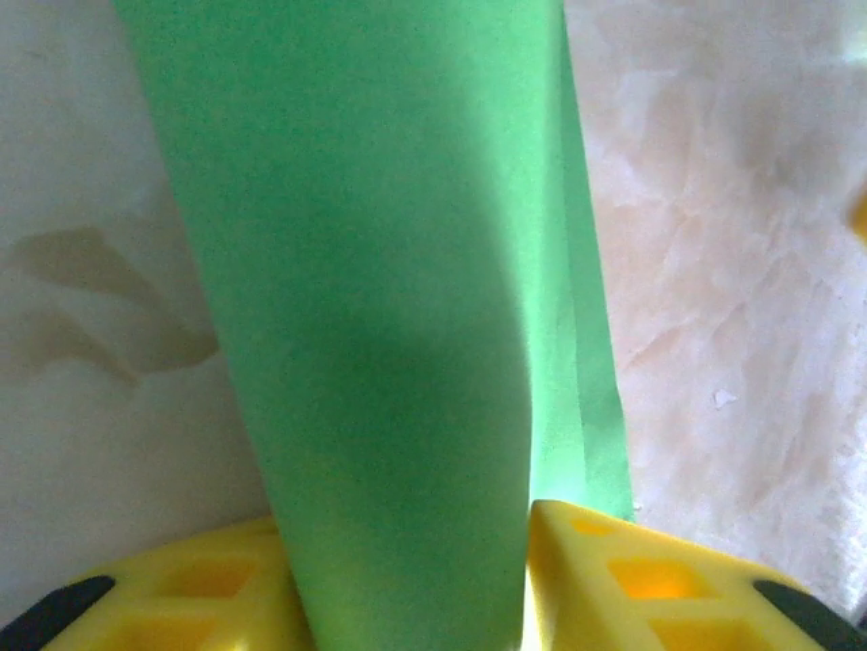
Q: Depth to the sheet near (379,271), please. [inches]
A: About 2.7 inches
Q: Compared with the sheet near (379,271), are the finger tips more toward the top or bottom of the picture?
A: Bottom
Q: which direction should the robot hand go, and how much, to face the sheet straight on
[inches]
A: 0.3 inches left / 1.9 inches up
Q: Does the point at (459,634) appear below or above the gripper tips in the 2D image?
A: Below
